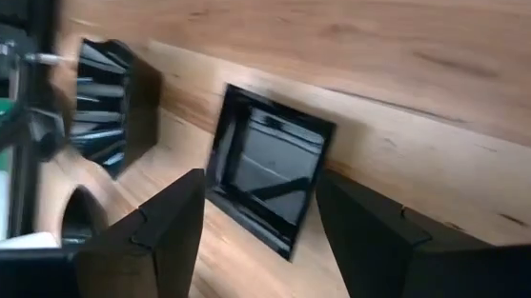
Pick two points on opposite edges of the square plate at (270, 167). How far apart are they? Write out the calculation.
Physical size ≈ 6.3 cm
Edges: (241, 225), (282, 105)
Size in the image = √((282 − 241)² + (225 − 105)²) = 127 px
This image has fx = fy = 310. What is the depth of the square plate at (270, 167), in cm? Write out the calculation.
Distance = focal length × physical size ÷ size in the image = 310 × 6.3 ÷ 127 = 15.4 cm
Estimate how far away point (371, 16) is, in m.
0.122
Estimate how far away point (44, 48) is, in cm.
37.0
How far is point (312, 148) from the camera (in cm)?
13.3
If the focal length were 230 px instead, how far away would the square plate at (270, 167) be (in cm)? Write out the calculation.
Distance = focal length × physical size ÷ size in the image = 230 × 6.3 ÷ 127 = 11.4 cm
